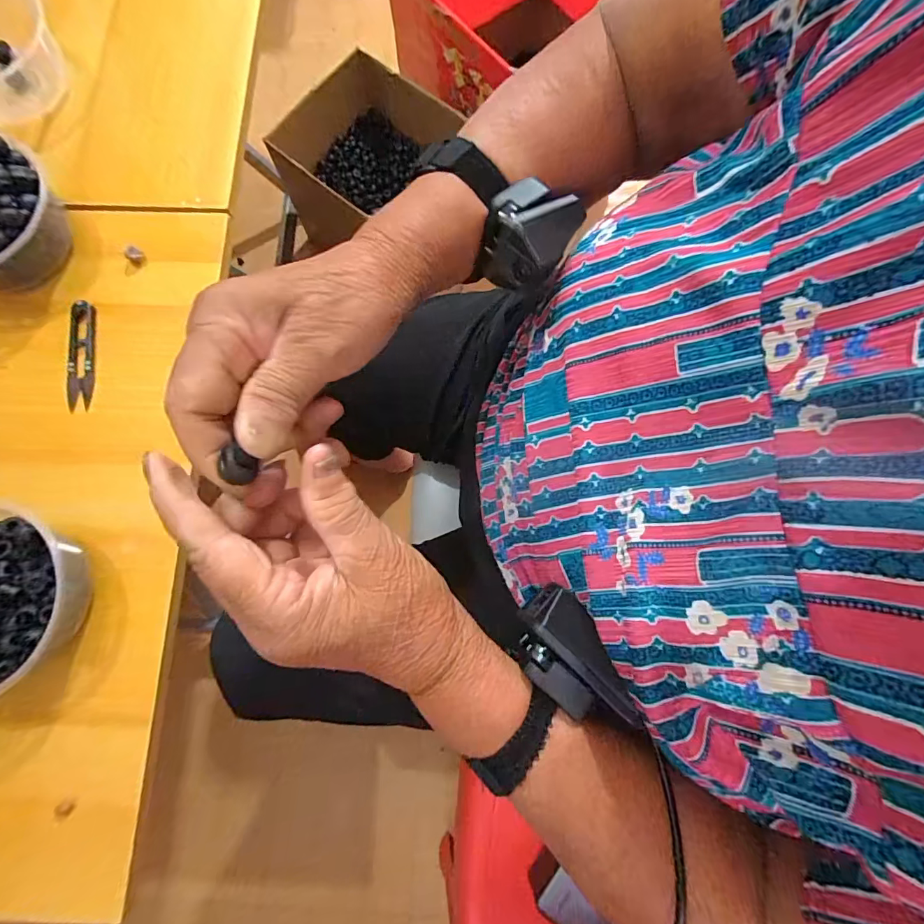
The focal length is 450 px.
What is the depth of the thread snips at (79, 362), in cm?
41.3
